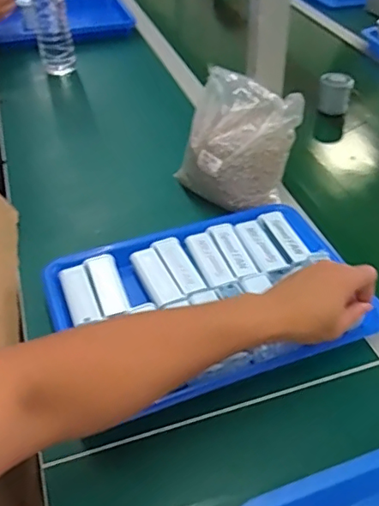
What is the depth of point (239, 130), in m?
0.675
